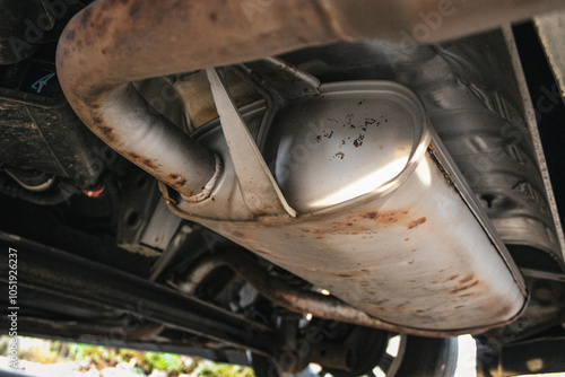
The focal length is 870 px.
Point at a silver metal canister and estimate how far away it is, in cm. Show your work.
Position in the image: (370, 210)
Edges: (210, 125), (522, 305)
Size in the image = √((522 - 210)² + (305 - 125)²) = 360 px
Actual size ≈ 43.0 cm
Depth = focal length · actual size / size in the image = 870 · 43.0 / 360 = 103.9 cm
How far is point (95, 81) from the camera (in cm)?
86.6
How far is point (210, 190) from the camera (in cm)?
105.0
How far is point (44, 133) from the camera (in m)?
1.13
